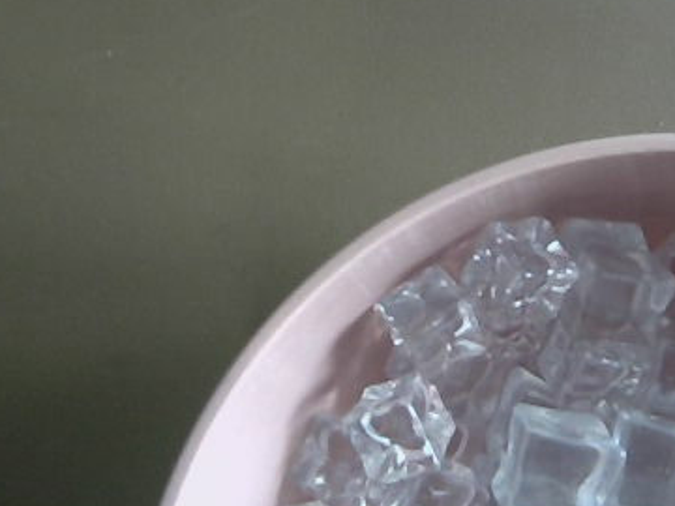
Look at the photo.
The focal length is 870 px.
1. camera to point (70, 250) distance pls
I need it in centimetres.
27.3 cm.
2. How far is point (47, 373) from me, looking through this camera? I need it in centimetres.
27.4 cm.
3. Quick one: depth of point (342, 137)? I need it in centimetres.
26.2 cm.
